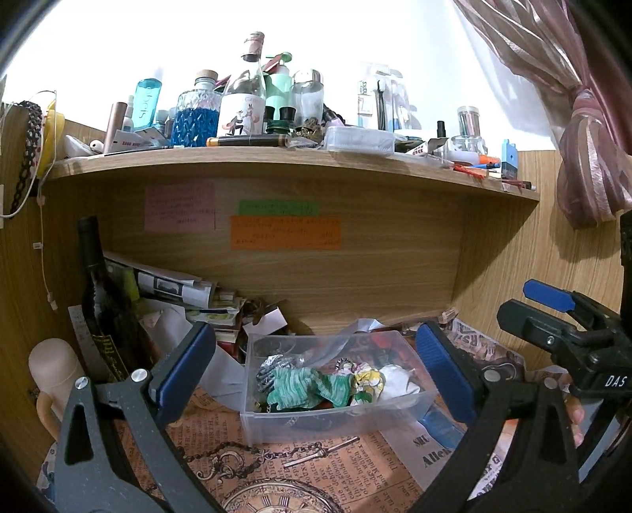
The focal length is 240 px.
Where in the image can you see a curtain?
(584, 118)

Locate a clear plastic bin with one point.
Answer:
(335, 420)

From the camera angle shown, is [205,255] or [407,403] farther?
[205,255]

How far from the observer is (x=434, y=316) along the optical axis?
562 millimetres

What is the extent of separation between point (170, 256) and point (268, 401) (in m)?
0.33

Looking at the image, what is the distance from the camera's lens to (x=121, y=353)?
199 mm

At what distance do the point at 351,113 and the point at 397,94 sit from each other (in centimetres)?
10.3

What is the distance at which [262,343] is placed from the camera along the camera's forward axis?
0.38m

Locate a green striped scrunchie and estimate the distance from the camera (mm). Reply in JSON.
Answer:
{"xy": [306, 388], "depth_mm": 237}

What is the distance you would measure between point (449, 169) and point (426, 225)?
26.8 centimetres

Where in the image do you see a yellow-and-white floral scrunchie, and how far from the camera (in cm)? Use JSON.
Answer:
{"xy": [370, 383], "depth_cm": 27.6}

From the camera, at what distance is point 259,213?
42.4 centimetres

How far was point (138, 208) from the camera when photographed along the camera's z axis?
1.205 feet

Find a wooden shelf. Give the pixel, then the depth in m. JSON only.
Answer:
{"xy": [277, 162], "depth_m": 0.208}

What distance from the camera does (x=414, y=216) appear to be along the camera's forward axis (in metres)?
0.49

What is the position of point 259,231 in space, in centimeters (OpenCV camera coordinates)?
(-10.3, -4.4, 43.2)

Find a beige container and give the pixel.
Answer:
(56, 371)

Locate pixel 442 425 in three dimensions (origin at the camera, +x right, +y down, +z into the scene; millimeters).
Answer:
(183, 247, 253)

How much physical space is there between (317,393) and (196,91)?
1.246 ft

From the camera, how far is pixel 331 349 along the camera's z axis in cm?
41.7

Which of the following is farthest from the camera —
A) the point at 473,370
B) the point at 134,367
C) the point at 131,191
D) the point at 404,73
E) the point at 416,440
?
the point at 404,73

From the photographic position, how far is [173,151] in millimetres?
181

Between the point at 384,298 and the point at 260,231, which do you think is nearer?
the point at 260,231
